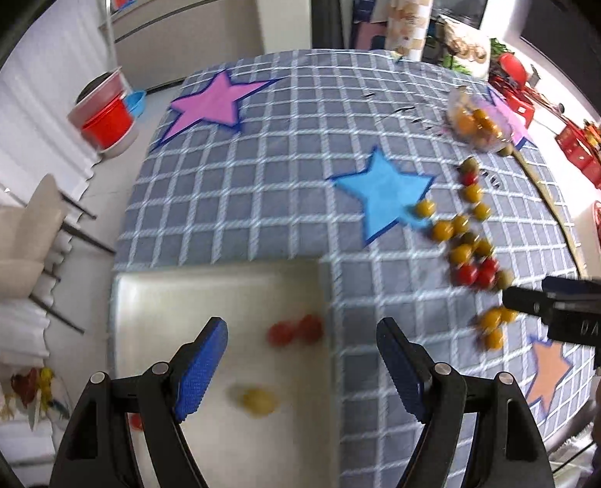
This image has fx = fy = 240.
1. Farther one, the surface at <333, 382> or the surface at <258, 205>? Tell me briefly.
Probably the surface at <258, 205>.
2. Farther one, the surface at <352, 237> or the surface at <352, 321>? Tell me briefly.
Probably the surface at <352, 237>.
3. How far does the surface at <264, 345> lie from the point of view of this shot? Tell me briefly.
0.191 m.
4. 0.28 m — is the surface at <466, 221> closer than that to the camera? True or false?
True.
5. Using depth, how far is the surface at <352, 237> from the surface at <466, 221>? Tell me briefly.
roughly 0.131 m
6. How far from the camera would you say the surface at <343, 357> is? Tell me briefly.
It's 0.187 m away.
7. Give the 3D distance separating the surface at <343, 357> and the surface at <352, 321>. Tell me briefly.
Approximately 0.033 m.
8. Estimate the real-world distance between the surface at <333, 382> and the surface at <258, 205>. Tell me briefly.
Roughly 0.189 m.
